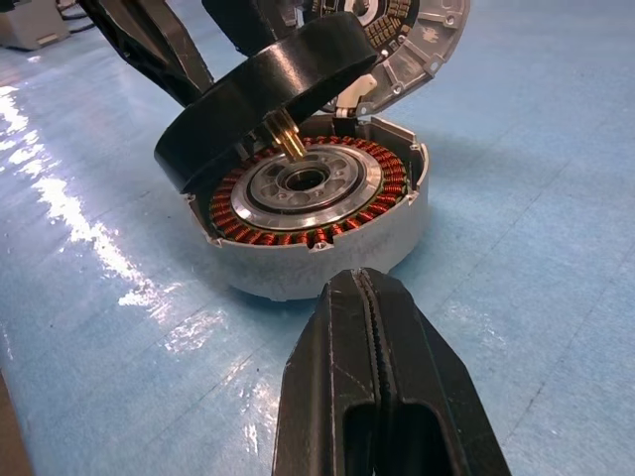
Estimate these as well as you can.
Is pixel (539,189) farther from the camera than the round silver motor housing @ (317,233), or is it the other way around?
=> pixel (539,189)
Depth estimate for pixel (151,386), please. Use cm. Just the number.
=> 13.7
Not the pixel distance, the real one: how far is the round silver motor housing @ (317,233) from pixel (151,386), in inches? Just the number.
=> 3.1
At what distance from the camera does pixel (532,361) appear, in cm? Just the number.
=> 12.0
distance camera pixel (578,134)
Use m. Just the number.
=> 0.199
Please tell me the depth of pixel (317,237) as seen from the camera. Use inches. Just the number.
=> 5.3
